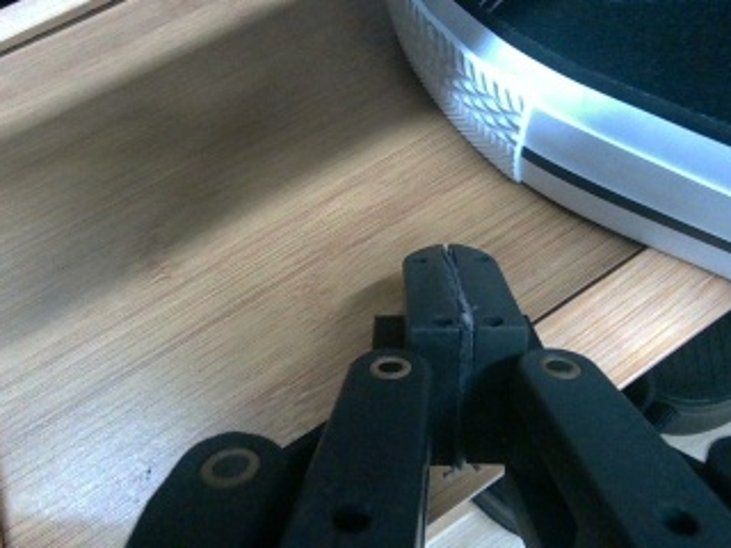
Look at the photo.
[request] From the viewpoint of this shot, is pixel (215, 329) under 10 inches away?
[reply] yes
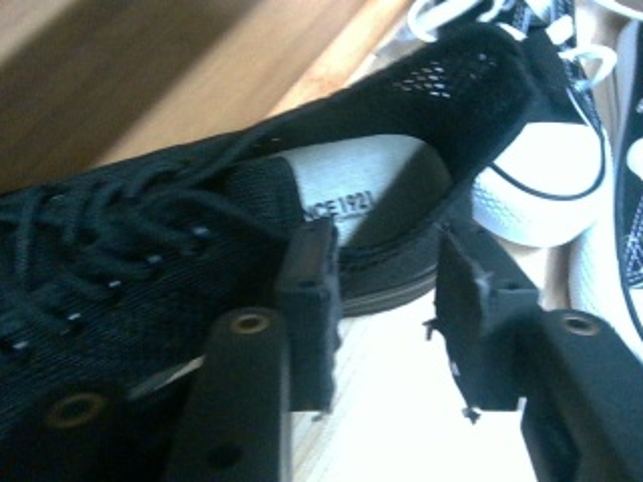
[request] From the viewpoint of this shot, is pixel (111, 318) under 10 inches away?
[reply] yes
